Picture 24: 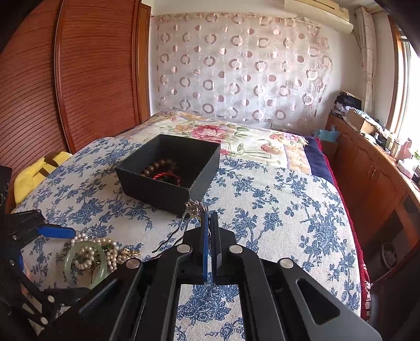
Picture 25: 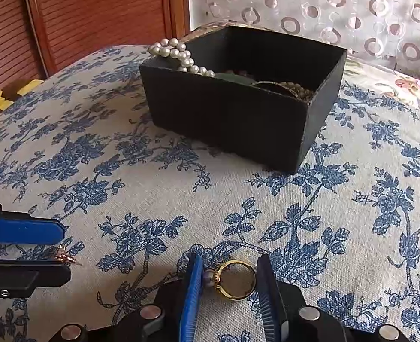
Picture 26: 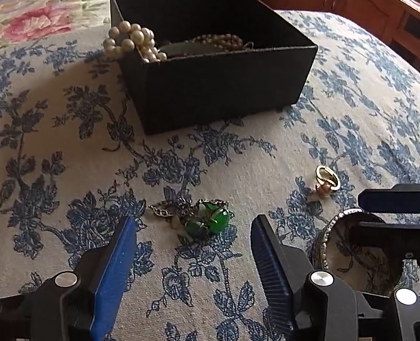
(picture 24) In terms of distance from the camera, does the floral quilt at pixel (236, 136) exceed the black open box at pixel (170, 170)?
Yep.
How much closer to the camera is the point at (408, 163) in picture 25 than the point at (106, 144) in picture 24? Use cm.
22.5
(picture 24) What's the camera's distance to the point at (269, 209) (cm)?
23.6
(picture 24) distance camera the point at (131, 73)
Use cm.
100.9
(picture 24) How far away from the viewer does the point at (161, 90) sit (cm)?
200.5
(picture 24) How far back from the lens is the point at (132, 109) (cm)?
117.8
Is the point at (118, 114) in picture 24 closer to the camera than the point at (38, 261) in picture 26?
Nope.
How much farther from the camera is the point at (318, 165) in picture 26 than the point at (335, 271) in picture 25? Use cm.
7.8
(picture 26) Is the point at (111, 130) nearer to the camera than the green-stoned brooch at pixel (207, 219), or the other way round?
green-stoned brooch at pixel (207, 219)
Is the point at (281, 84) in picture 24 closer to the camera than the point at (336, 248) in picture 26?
Nope.
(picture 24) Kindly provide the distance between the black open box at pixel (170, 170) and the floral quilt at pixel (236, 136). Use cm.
94.3
